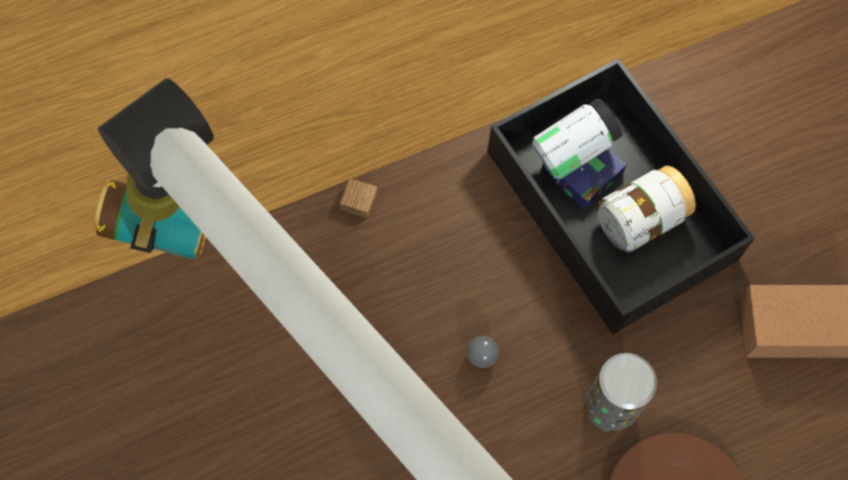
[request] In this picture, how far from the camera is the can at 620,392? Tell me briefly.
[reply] The camera is 1.36 m from the can at 620,392.
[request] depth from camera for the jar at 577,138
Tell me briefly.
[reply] Maybe 1.50 m.
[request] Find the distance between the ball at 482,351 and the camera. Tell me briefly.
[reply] It's about 1.46 m away.
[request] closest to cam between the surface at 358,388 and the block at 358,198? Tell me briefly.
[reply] I'd say the surface at 358,388.
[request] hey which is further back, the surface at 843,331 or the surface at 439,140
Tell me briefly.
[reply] The surface at 439,140 lies farther out.
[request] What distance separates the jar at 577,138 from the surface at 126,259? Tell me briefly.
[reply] About 1.10 m, straight-line.
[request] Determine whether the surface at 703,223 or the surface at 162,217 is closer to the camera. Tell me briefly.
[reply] The surface at 162,217 is closer.
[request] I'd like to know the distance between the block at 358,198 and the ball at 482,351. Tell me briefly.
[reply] About 0.26 m apart.
